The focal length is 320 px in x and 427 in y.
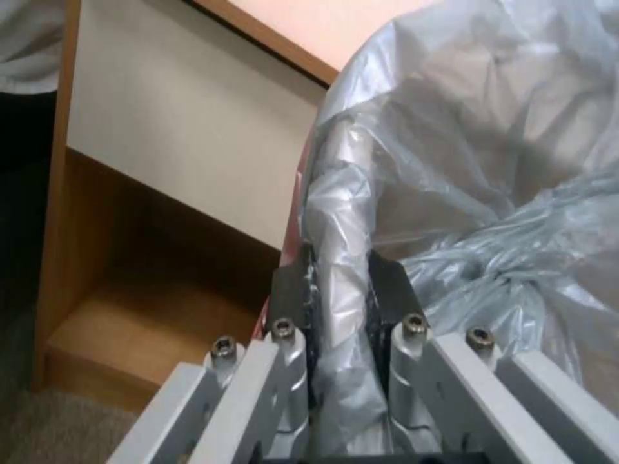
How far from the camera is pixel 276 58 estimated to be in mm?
313

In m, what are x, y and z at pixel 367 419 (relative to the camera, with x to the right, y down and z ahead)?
(0.017, 0.040, 0.092)

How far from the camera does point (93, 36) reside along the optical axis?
0.965 feet

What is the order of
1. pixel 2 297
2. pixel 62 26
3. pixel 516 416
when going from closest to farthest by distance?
pixel 516 416, pixel 62 26, pixel 2 297

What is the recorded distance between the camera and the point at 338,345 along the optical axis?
3.98 inches

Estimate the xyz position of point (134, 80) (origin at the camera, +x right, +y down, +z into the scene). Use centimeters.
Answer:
(-17.7, -11.9, 31.0)

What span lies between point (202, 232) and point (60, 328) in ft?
0.971

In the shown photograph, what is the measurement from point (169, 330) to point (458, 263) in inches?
18.65

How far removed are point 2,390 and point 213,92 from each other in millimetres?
398

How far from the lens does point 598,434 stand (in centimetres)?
6.3

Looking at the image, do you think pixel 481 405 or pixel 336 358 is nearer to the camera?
pixel 481 405

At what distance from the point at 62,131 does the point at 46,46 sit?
0.112 meters

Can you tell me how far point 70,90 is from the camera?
30.6cm

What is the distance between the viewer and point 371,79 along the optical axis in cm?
13.4

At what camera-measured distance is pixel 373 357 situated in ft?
0.334

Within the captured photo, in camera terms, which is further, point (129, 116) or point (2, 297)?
point (2, 297)

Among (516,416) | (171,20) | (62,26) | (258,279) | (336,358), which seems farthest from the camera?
(258,279)

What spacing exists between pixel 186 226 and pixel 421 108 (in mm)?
615

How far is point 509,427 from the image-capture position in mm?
61

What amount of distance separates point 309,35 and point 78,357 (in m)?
0.543

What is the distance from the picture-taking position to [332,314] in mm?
105

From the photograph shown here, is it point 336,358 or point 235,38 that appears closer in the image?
point 336,358

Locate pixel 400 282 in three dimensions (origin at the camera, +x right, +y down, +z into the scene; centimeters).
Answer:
(3.2, 1.2, 11.1)
